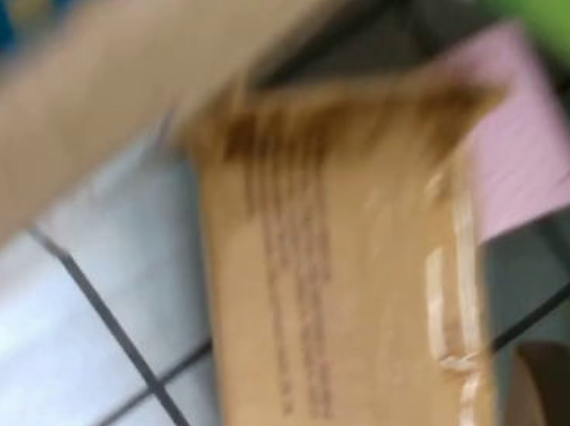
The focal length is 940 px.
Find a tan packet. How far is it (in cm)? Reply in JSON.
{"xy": [353, 372], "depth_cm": 19.1}
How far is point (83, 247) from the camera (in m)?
0.22
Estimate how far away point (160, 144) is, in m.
0.22
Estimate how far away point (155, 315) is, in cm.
21.9
